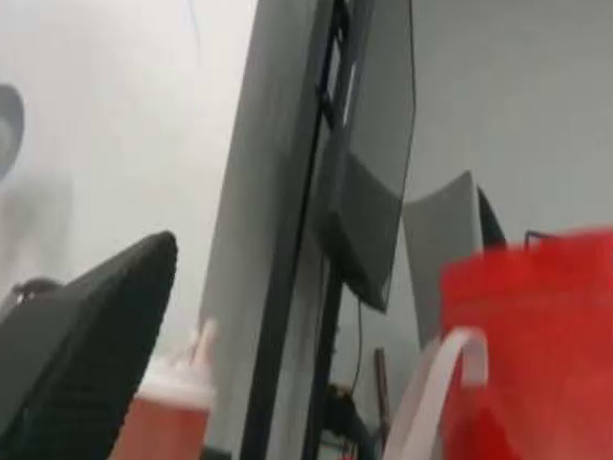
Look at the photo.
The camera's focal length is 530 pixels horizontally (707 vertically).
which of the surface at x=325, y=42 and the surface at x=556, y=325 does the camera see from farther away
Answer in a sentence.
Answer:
I think the surface at x=325, y=42.
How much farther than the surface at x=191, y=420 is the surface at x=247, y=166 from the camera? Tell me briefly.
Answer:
55.9 cm farther.
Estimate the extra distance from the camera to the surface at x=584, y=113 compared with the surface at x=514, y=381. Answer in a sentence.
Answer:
My estimate is 228.5 cm.
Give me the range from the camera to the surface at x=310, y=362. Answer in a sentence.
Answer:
I'd say 138.2 cm.
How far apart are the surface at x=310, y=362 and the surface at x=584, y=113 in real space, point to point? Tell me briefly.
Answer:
~197.2 cm
